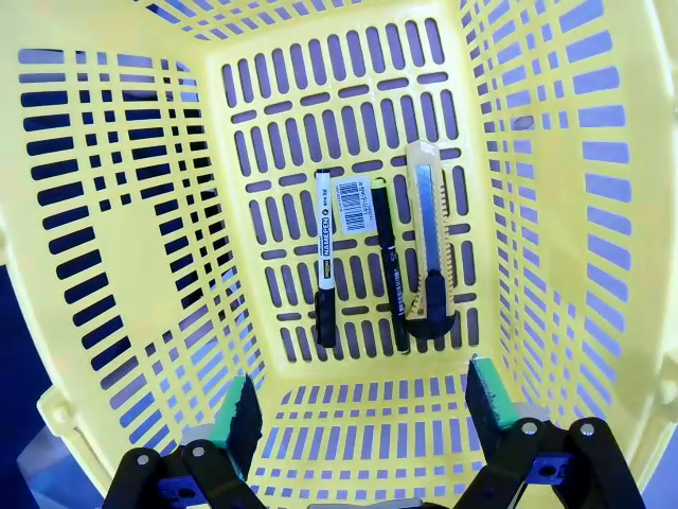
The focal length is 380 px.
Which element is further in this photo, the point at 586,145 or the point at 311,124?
the point at 311,124

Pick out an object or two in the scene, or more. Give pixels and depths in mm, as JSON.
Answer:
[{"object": "yellow basket", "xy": [127, 223], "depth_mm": 194}, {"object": "basket floor marker", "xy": [326, 259], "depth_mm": 284}]

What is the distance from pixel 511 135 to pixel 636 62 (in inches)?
4.70

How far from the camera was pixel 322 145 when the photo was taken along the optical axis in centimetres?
27.1

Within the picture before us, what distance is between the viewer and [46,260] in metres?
0.142

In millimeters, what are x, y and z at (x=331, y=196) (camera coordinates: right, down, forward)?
(-9, -54, 280)

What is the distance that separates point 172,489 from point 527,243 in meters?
0.211

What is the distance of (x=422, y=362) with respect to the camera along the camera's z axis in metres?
0.312

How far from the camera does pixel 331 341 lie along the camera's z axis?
303mm

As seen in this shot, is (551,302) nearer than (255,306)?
Yes

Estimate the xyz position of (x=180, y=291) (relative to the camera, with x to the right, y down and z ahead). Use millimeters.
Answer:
(-107, 14, 235)

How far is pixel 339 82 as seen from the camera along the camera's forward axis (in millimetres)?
254

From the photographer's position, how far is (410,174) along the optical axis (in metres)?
0.259

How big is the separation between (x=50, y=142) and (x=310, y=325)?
0.239 m

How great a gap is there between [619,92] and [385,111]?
0.182 m

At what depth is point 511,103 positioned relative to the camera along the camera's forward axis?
18.4 centimetres

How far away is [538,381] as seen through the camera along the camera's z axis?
21.2 cm
